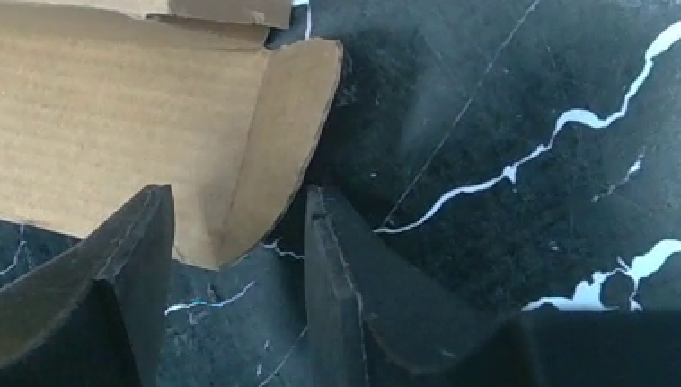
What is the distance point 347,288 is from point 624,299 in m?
0.081

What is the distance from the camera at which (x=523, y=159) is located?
15.7cm

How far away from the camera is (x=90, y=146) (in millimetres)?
176

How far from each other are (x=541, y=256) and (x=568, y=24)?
0.045m

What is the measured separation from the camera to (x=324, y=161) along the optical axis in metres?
0.170

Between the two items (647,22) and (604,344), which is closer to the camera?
(604,344)

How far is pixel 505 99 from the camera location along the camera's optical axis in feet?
0.512

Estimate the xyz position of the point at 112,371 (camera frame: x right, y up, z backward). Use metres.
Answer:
(-0.030, -0.023, -0.102)

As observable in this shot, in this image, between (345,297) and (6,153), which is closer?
(345,297)

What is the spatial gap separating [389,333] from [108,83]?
11.9 centimetres

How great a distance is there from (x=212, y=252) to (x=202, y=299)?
0.023 m

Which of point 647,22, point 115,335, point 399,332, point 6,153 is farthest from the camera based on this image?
point 6,153

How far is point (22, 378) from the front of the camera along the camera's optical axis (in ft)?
0.215

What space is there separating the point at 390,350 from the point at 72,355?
34 millimetres

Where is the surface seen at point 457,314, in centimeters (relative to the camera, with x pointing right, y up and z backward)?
(1.2, -1.3, -8.8)

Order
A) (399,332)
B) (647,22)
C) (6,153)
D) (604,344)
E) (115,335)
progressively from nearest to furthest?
(604,344) < (399,332) < (115,335) < (647,22) < (6,153)

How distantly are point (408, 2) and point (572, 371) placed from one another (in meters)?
0.131

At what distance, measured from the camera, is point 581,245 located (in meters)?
0.157

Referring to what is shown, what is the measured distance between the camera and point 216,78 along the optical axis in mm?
168

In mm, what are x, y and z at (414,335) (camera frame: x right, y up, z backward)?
(7, -14, -78)

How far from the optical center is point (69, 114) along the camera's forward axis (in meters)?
0.177

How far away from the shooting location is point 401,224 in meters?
0.167

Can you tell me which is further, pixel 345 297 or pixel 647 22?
pixel 647 22
